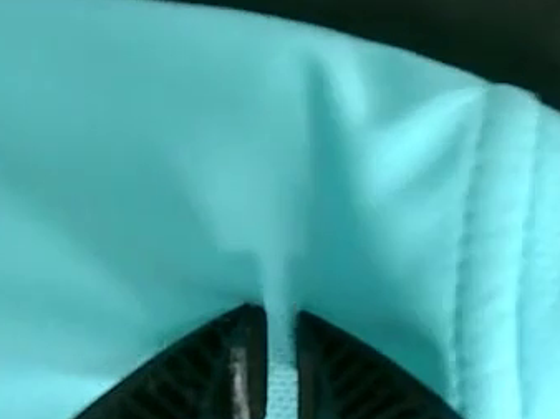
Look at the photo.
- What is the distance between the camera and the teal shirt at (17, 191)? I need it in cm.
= 12.9
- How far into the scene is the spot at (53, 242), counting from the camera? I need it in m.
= 0.130
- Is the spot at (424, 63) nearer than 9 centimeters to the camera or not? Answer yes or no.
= No.
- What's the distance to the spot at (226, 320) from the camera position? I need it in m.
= 0.124
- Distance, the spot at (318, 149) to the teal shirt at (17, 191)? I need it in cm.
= 5.2
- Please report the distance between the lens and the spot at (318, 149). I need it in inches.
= 4.9
